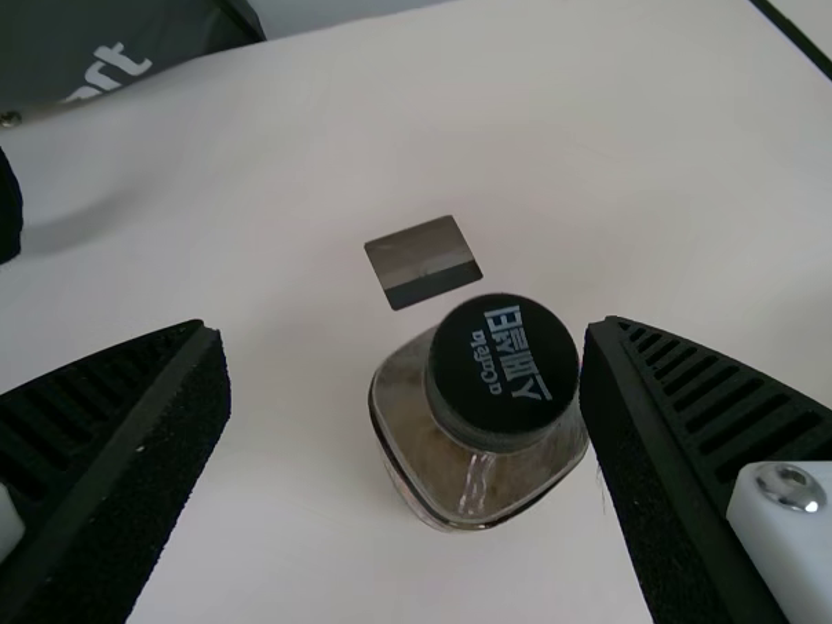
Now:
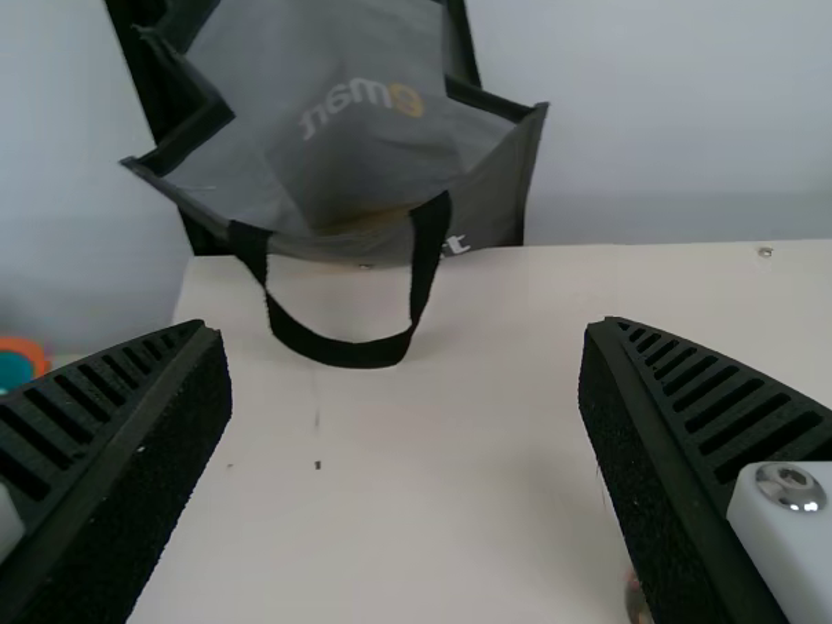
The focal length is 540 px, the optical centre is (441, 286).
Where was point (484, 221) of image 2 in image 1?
[146, 14]
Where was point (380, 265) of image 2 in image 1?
[32, 113]
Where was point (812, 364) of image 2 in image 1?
[618, 120]
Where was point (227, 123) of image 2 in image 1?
out of view
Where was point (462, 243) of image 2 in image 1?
[131, 57]
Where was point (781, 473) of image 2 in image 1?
on the gripper
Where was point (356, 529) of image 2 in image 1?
hidden
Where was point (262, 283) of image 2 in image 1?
out of view
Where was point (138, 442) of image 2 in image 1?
on the gripper
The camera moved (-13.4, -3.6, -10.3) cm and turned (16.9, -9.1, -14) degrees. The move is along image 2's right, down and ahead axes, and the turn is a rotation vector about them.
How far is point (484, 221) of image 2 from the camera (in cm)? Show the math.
Same point in image 1: (146, 14)
Lens distortion: small
With the camera's turn undone = (146, 14) rotated by (-16.9, 9.1, 14) degrees = (316, 159)
Parallax in x = 316 − 484 = -168 px
Pixels from centre = 316 − 441 = -125 px
Depth = (focal length × move right − pixels from centre × move ahead) ÷ parallax = (540 × (-13.4) − (-125) × (-10.3)) ÷ (-168) = (-7236 − 1287.5) ÷ (-168) = -8523.5 ÷ (-168) = 50.7 cm
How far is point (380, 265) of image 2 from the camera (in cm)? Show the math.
Same point in image 1: (32, 113)
Lens distortion: small
With the camera's turn undone = (32, 113) rotated by (-16.9, 9.1, 14) degrees = (200, 215)
Parallax in x = 200 − 380 = -180 px
Pixels from centre = 200 − 441 = -241 px
Depth = (focal length × move right − pixels from centre × move ahead) ÷ parallax = (540 × (-13.4) − (-241) × (-10.3)) ÷ (-180) = (-7236 − 2482.3) ÷ (-180) = -9718.3 ÷ (-180) = 54.0 cm
